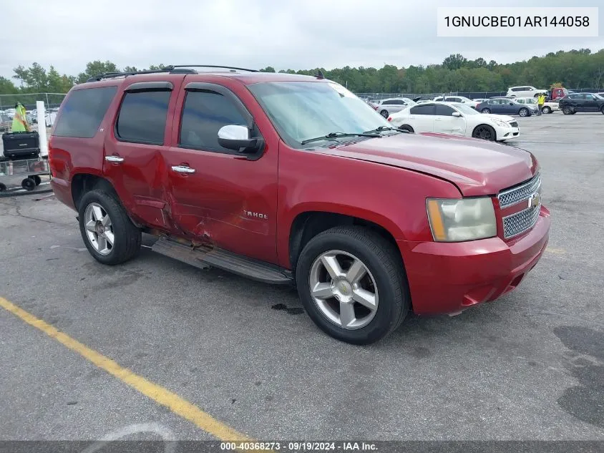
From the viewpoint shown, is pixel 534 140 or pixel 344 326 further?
pixel 534 140

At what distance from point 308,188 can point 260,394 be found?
4.50 feet

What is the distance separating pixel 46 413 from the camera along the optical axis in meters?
2.73

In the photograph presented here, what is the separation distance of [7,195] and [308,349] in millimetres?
8456

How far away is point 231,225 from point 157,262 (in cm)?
178

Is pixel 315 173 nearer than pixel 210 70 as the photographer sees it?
Yes

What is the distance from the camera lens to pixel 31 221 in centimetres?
731

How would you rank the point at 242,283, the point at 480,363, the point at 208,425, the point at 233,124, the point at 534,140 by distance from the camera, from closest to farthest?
the point at 208,425, the point at 480,363, the point at 233,124, the point at 242,283, the point at 534,140

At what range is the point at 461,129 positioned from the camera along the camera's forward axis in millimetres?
15707

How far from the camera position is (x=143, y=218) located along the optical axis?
466 centimetres

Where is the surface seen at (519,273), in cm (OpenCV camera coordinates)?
(141, 30, 309)

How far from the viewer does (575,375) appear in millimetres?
2926

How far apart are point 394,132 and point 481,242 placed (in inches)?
67.8

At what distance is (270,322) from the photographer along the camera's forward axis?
3.77 meters

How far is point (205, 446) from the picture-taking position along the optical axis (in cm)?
244

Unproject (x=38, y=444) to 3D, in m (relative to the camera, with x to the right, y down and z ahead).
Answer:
(-1.38, 1.14, 2.49)

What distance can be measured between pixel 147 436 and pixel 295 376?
0.94 metres

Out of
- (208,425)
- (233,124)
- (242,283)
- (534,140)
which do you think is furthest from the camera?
(534,140)

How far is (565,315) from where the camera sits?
3.72 metres

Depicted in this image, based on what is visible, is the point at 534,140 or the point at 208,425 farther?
the point at 534,140

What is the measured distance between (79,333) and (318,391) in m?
2.00

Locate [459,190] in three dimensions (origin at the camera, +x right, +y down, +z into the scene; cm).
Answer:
(94, -22, 284)

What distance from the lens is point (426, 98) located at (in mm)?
47115
